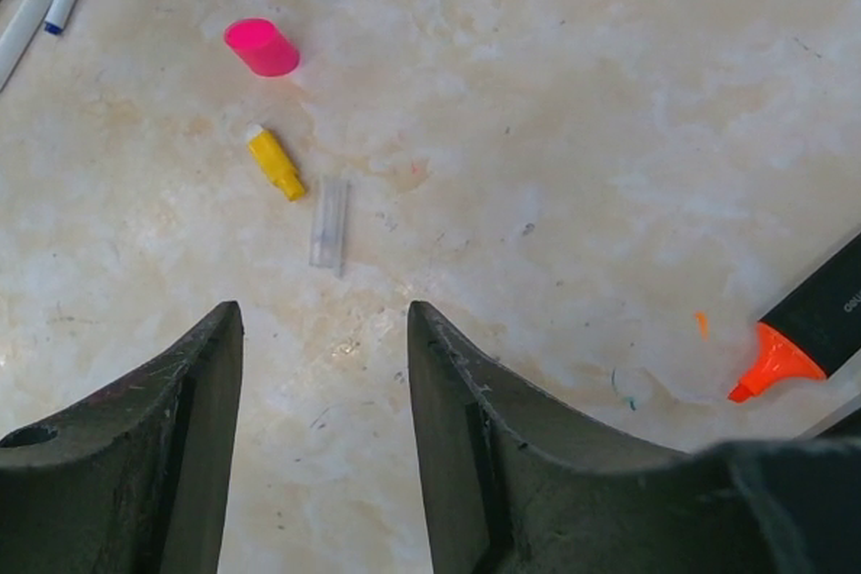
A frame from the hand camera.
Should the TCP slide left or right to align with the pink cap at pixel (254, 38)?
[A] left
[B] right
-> A
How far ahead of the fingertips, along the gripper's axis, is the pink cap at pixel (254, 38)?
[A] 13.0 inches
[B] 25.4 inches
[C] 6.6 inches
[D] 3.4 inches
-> C
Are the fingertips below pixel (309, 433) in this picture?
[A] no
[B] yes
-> A
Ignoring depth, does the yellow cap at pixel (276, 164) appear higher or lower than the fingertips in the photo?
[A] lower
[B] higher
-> B
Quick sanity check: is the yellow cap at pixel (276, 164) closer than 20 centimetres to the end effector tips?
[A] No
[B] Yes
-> B
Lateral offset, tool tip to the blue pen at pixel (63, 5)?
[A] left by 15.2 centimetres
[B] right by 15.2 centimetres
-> A
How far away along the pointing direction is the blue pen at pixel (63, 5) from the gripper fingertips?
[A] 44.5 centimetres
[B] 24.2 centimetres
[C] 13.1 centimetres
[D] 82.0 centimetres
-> B
